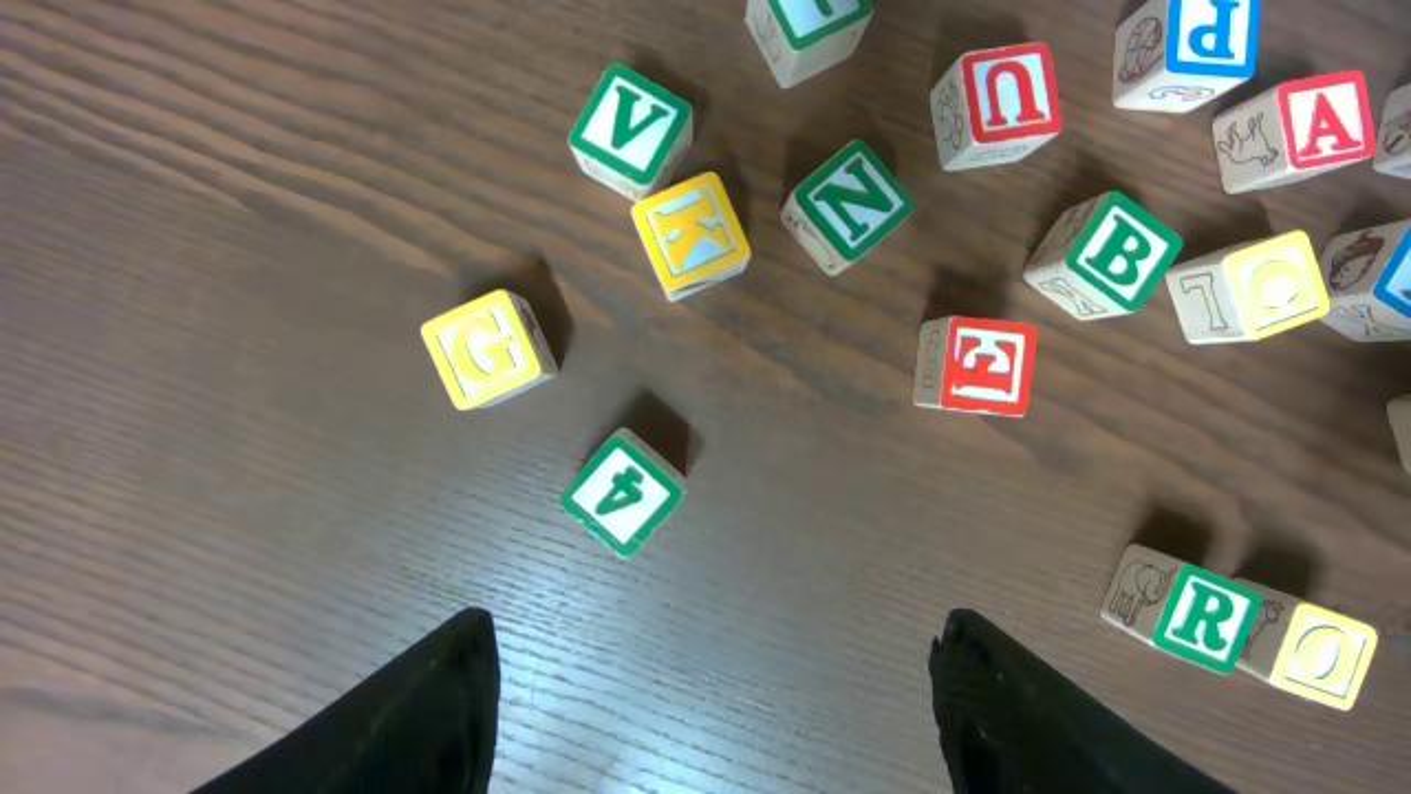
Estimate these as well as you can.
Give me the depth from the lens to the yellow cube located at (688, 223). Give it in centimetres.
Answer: I'd say 22.6 cm.
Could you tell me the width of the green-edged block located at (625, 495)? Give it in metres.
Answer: Around 0.029 m across.
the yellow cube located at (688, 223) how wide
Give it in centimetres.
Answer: I'd put it at 3.0 cm.
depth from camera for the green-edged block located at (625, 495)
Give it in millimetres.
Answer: I'd say 228 mm.
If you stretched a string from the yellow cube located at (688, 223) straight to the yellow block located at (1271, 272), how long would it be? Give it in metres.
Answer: About 0.191 m apart.
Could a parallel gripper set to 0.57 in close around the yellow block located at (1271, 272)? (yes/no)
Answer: no
